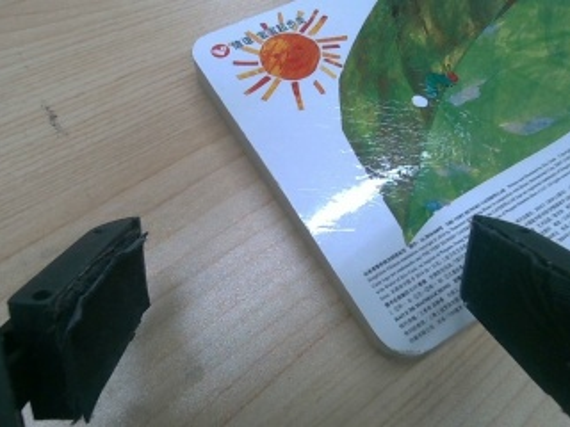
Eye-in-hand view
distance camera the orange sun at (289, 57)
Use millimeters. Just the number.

140

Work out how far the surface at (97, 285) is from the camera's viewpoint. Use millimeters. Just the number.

67

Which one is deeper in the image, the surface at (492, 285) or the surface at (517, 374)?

surface at (517, 374)

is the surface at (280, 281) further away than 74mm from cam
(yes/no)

Yes.

